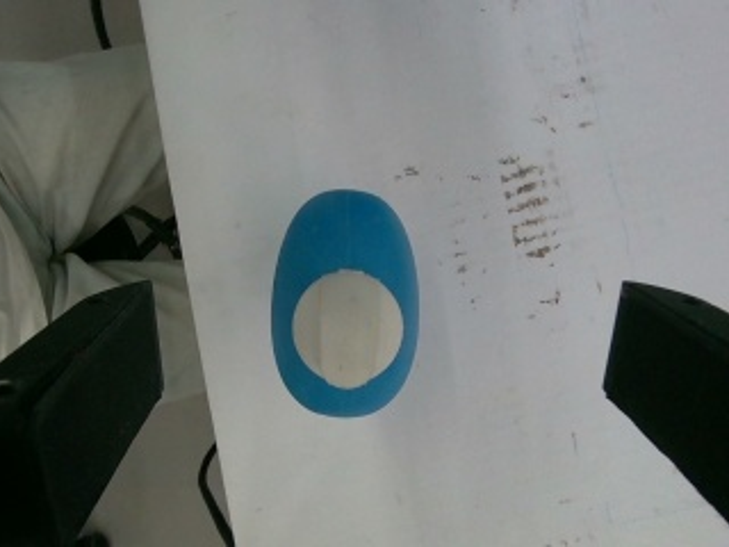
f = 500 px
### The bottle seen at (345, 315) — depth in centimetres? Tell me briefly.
About 14.0 centimeters.

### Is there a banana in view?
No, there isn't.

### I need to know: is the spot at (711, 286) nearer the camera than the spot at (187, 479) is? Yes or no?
yes

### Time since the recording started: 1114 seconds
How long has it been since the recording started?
1114 seconds

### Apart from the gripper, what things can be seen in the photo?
Blue oval object with a round off-white part, marked white surface, pale fabric, black cables

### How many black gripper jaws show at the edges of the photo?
There are two black gripper jaws.

